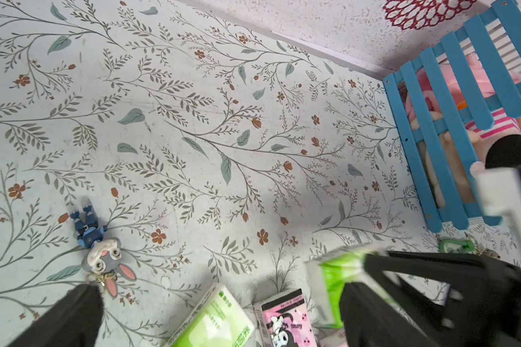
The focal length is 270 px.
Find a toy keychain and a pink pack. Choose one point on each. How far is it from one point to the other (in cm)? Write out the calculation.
Toy keychain: pixel (101, 263), depth ≈ 23.7 cm
Pink pack: pixel (291, 346), depth ≈ 27.6 cm
Difference in the image plane ≈ 20.1 cm
Depth difference = 27.6 - 23.7 = 3.9 cm
Straight-line distance = sqrt(difference in the image plane^2 + depth difference^2) = sqrt(20.1^2 + 3.9^2) = 20.5 cm
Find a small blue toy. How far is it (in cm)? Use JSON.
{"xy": [91, 231], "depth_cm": 25.2}
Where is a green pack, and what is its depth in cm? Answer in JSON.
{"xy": [205, 344], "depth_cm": 24.7}
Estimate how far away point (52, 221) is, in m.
0.259
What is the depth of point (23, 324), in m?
0.224
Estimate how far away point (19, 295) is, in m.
0.230
